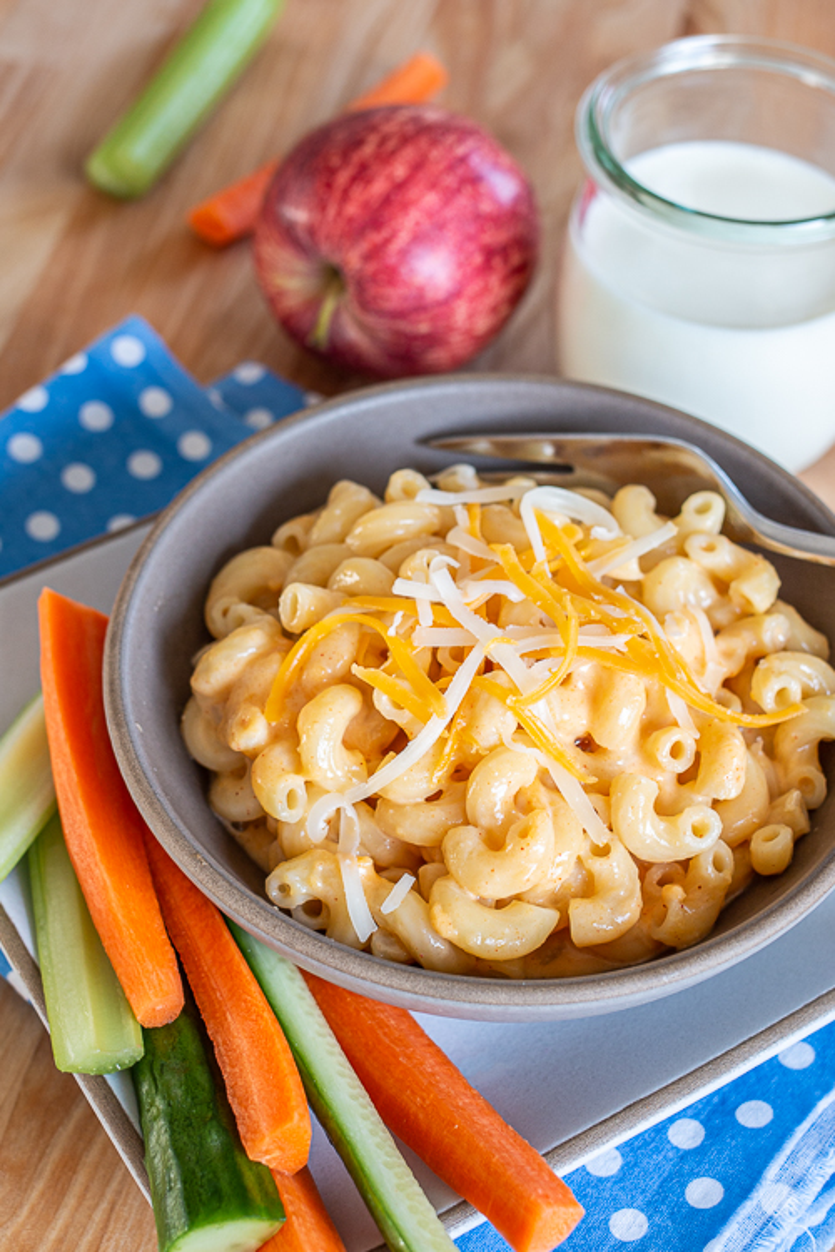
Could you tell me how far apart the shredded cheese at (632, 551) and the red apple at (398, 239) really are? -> about 137 millimetres
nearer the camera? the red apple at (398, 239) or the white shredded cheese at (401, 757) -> the white shredded cheese
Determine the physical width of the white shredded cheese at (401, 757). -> about 3 millimetres
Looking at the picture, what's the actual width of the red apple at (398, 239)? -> about 73 millimetres
